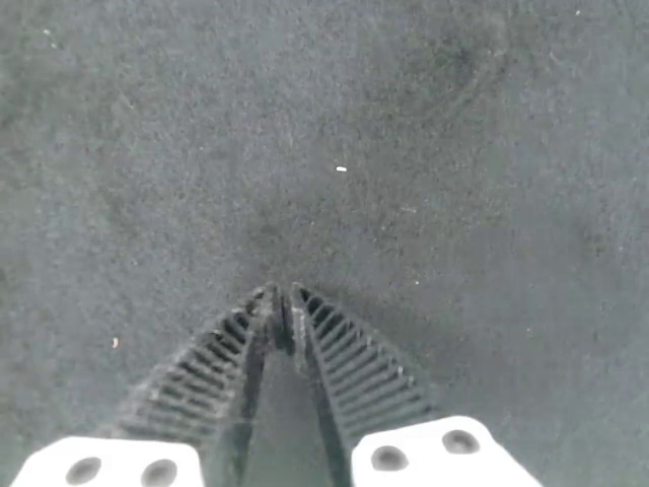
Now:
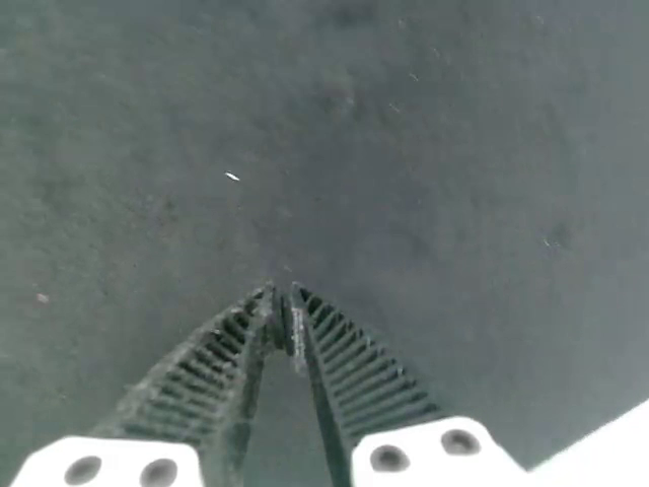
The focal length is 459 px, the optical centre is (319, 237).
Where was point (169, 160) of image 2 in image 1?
[261, 155]
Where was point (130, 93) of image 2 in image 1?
[207, 72]
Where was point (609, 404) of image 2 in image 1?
out of view
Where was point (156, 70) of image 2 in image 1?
[237, 37]
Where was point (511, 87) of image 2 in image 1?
out of view
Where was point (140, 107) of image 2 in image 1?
[220, 88]
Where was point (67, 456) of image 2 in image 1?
on the gripper
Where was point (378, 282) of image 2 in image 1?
[539, 295]
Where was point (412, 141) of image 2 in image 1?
[576, 99]
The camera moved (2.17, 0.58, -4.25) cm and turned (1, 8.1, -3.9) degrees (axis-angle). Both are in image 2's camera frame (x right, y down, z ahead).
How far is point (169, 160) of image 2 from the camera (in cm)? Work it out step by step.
Same point in image 1: (261, 155)
Lens distortion: small
Without the rotation = (261, 155) rotated by (-1, -8.1, 3.9) degrees = (199, 155)
Shift in x = 199 - 169 = 30 px
Pixels from centre = 199 - 319 = -120 px
Depth = (focal length * move right - pixels from centre * move ahead) / shift = (459 * 2.17 - (-120) * (-4.25)) / 30 = (996.03 - 510) / 30 = 486.03 / 30 = 16.2 cm
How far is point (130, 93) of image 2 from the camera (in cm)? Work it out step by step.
Same point in image 1: (207, 72)
Lens distortion: small
Without the rotation = (207, 72) rotated by (-1, -8.1, 3.9) degrees = (148, 64)
Shift in y = 64 - 93 = -29 px
Pixels from centre = 64 - 237 = -173 px
Depth = (focal length * move down - pixels from centre * move ahead) / shift = (459 * 0.58 - (-173) * (-4.25)) / (-29) = (266.22 - 735.25) / (-29) = -469.03 / (-29) = 16.2 cm
